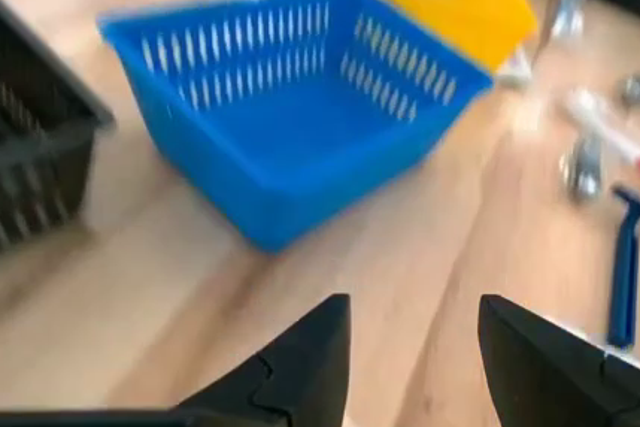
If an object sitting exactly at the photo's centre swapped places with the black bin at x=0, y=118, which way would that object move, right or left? Left
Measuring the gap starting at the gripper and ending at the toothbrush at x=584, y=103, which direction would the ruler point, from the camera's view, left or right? Right
